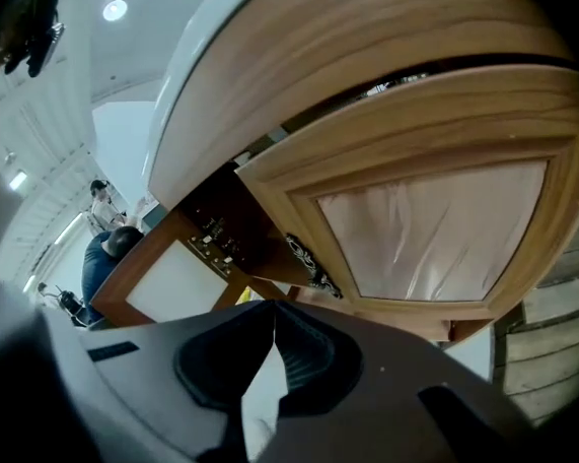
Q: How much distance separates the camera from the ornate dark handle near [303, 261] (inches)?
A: 6.8 inches
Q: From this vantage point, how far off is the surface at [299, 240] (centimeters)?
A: 15.4 centimeters
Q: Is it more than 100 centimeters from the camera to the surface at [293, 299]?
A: no
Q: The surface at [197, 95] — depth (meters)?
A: 0.075 meters
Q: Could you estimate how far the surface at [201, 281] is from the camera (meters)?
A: 0.319 meters
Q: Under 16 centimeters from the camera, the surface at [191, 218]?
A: no
